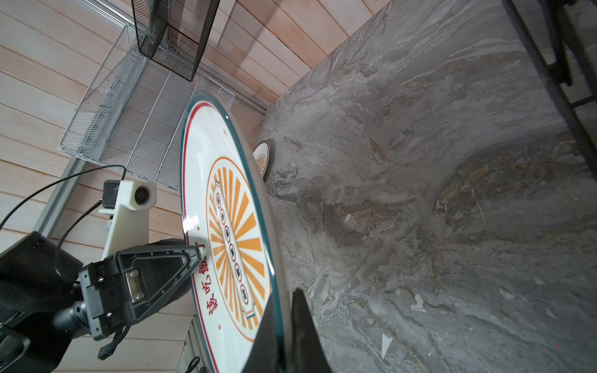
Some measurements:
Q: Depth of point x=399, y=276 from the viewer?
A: Its depth is about 20.5 centimeters.
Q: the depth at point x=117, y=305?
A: 19.9 centimeters from the camera.
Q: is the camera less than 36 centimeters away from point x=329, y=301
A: Yes
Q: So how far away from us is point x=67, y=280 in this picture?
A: Depth: 22.4 centimeters.
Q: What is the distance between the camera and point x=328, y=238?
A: Somewhere near 30.0 centimeters.
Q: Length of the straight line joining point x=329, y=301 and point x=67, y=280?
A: My estimate is 29.6 centimeters.
